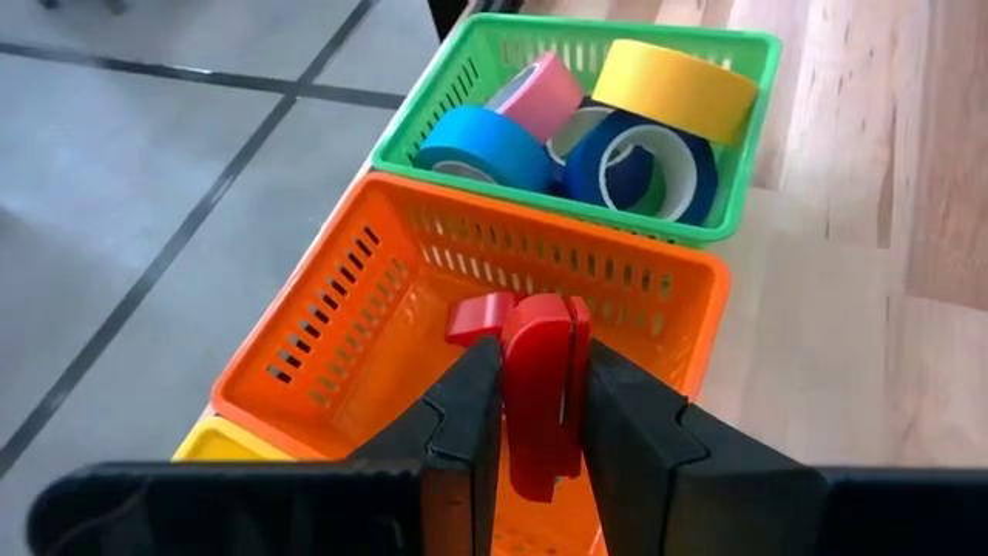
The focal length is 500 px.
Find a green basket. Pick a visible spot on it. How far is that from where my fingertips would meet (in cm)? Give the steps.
Where the fingertips would meet: at (543, 370), depth ≈ 11.0 cm
Green basket: at (499, 44), depth ≈ 26.5 cm
Ahead = object depth - fingertip depth = 26.5 - 11.0 = 15.5 cm
Right of the fingertips ≈ -0.9 cm
Down from the fingertips ≈ -14.6 cm
Distance = sqrt(ahead^2 + right^2 + down^2) = sqrt(15.5^2 + (-0.9)^2 + (-14.6)^2) = 21.3 cm
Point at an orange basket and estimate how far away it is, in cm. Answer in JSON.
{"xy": [423, 246], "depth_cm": 23.9}
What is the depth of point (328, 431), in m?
0.206
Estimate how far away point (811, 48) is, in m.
0.282
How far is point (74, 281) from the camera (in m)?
1.512
